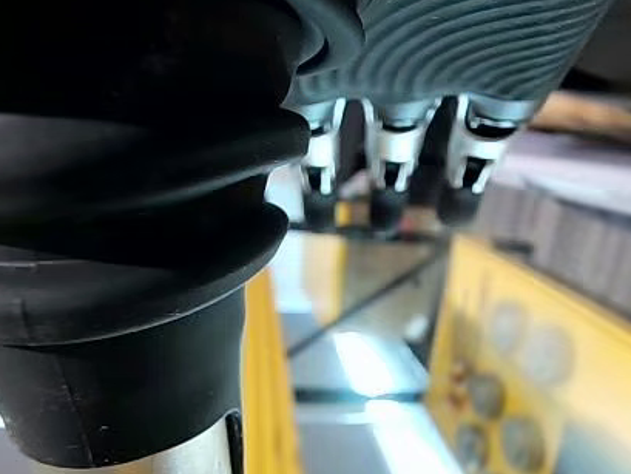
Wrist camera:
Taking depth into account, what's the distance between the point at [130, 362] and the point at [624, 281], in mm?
It comes to 941 mm.

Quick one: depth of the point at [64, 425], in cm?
The camera is 6.2 cm from the point at [64, 425].

